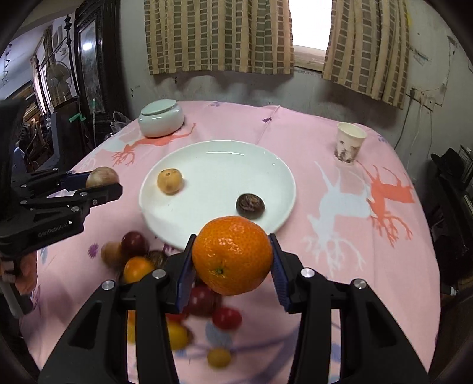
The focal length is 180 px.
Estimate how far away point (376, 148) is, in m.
0.41
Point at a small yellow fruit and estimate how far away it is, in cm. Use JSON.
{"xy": [170, 179], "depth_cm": 29.2}
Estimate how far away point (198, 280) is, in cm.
18.9
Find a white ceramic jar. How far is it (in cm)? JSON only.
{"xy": [161, 118], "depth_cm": 43.6}
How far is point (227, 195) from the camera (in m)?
0.31
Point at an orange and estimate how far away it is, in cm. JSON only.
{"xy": [232, 251], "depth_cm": 8.7}
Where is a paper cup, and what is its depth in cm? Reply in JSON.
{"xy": [350, 136], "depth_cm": 30.5}
